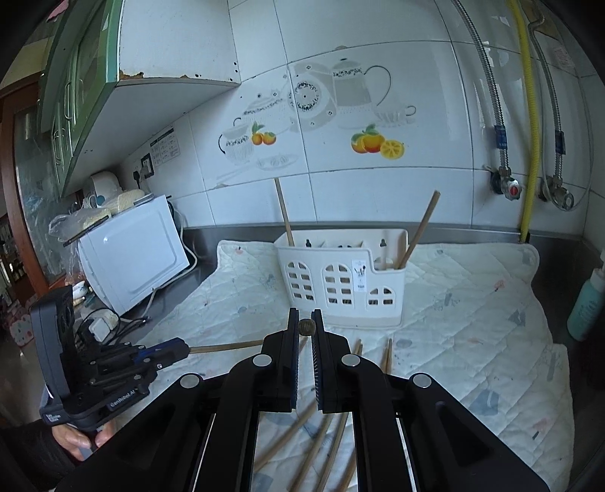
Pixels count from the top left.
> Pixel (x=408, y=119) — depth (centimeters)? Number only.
32.7
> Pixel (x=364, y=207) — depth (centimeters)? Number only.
45.0
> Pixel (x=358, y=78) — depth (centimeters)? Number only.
32.4
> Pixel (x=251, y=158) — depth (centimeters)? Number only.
50.4
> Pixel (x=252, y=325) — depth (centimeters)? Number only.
40.5
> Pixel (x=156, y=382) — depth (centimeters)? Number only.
29.4
